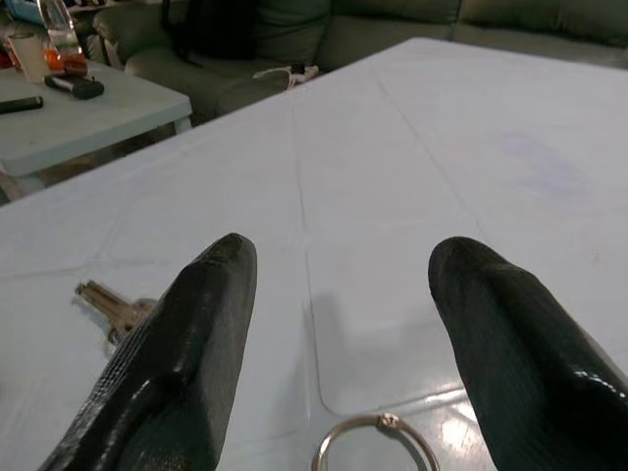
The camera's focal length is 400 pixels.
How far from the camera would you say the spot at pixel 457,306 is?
Close to 0.088 m.
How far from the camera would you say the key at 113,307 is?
Close to 0.174 m.
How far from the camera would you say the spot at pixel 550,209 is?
Close to 0.248 m.
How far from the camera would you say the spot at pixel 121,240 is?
Close to 0.218 m.
